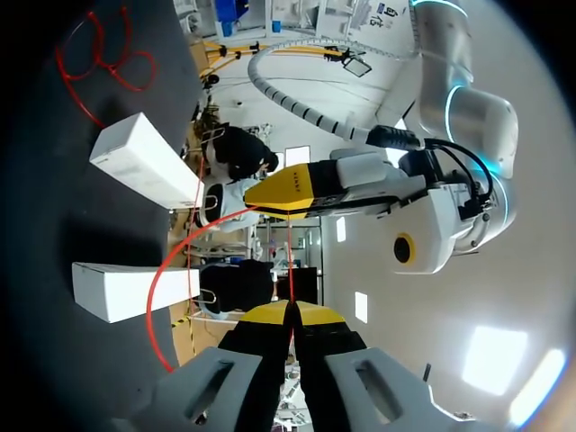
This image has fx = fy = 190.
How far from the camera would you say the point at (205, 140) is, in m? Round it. 1.5m
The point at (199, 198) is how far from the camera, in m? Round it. 0.4m
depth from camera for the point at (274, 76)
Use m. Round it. 1.9m
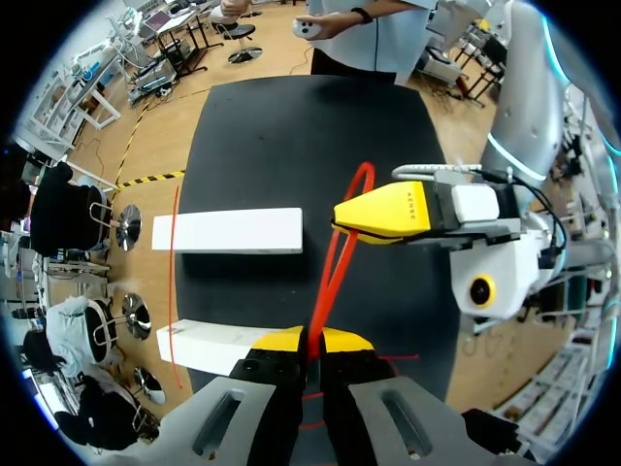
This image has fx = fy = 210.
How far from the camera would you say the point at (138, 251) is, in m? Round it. 1.1m
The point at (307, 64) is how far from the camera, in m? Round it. 1.4m
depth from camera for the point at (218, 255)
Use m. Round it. 0.4m
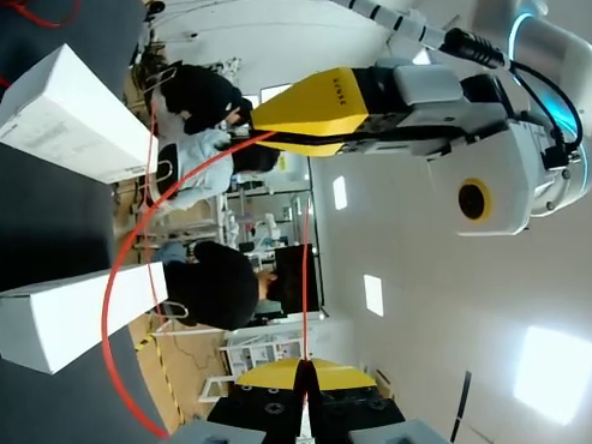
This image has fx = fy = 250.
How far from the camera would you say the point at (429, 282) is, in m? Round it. 2.3m
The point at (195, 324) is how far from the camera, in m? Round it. 1.3m
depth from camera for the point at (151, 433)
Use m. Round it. 0.3m
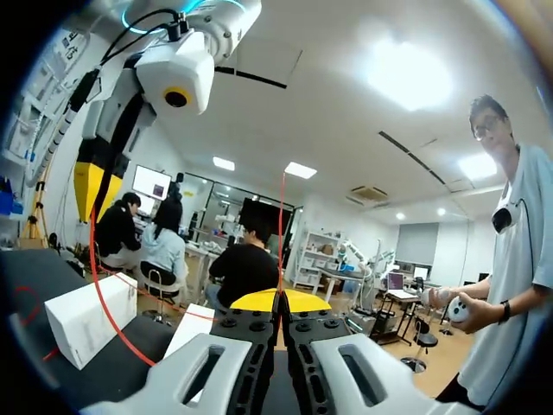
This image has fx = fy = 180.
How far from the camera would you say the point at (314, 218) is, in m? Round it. 4.8m
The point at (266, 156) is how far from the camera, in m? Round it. 3.6m
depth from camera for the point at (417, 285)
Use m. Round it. 2.9m
